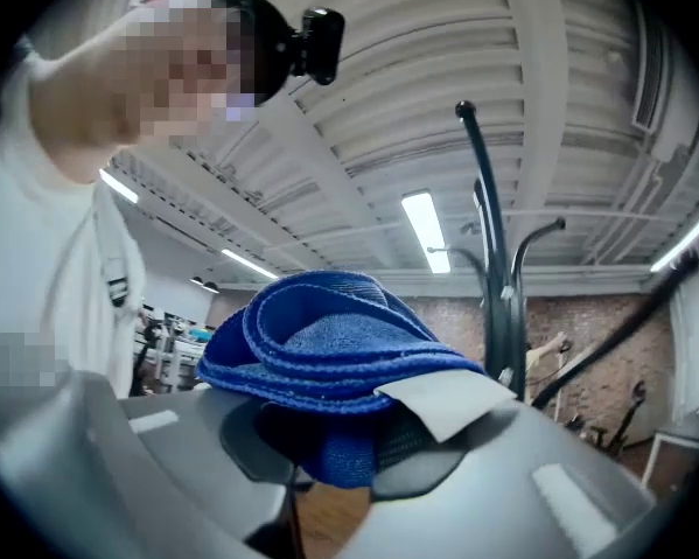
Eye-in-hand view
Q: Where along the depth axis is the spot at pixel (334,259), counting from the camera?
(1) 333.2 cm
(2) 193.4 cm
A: (1) 333.2 cm
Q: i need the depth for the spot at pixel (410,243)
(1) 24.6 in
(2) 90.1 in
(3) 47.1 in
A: (2) 90.1 in
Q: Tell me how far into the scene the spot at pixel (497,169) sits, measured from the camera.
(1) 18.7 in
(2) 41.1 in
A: (2) 41.1 in
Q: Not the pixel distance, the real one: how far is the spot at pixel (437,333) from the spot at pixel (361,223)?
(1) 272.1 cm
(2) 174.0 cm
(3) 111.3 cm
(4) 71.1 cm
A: (2) 174.0 cm
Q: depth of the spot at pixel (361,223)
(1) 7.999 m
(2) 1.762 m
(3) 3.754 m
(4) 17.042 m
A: (2) 1.762 m
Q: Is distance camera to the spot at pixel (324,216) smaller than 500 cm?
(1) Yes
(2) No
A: (1) Yes
